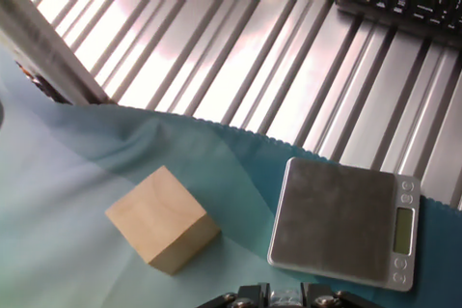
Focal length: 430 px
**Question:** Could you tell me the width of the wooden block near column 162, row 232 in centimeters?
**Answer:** 5.9 cm

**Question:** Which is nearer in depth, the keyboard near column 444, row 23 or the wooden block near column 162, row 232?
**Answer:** the wooden block

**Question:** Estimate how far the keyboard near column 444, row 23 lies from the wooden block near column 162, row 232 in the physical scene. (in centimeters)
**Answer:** 34.8 cm

